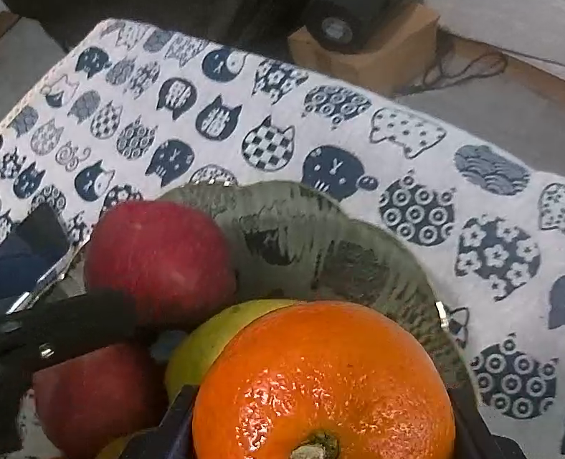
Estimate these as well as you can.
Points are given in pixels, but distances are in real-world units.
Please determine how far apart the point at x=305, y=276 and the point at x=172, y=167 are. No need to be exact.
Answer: Roughly 14 centimetres
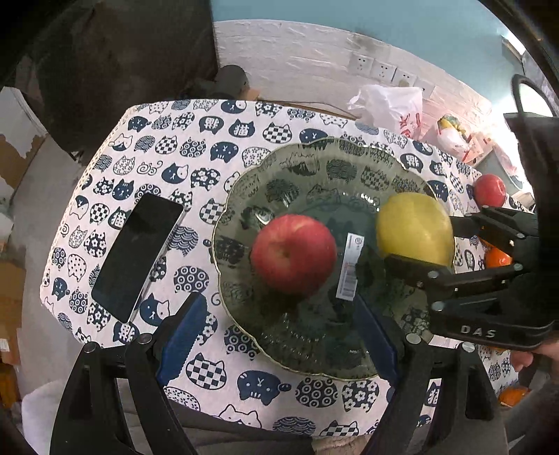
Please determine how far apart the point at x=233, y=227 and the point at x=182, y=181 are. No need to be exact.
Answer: Roughly 12 centimetres
